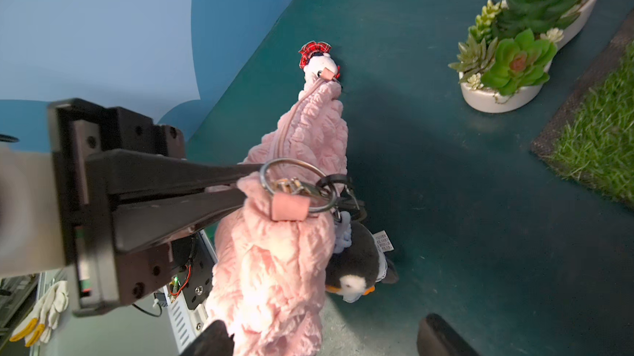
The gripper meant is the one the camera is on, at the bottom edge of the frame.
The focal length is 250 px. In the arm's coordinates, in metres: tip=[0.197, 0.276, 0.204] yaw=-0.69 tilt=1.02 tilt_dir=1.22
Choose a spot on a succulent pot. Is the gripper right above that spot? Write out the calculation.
Succulent pot: at (506, 92)
Spot straight below the gripper: (415, 335)
Gap right in the image ≈ 0.127 m
Gap up in the image ≈ 0.202 m
Image right, in the arm's axes = (cos(yaw), sin(yaw)) = (cos(-0.69), sin(-0.69)) = (0.771, -0.637)
Image up, in the arm's axes = (-sin(yaw), cos(yaw)) = (0.637, 0.771)
Move = gap right × image right + gap up × image up = 0.127 × (0.771, -0.637) + 0.202 × (0.637, 0.771) = (0.227, 0.075) m
New position = tip + move = (0.197, 0.276) + (0.227, 0.075) = (0.424, 0.351) m
Length of the move = √(0.227² + 0.075²) = 0.239 m
Lined up (within 0.02 m)? 0.239 ≥ 0.02, so no
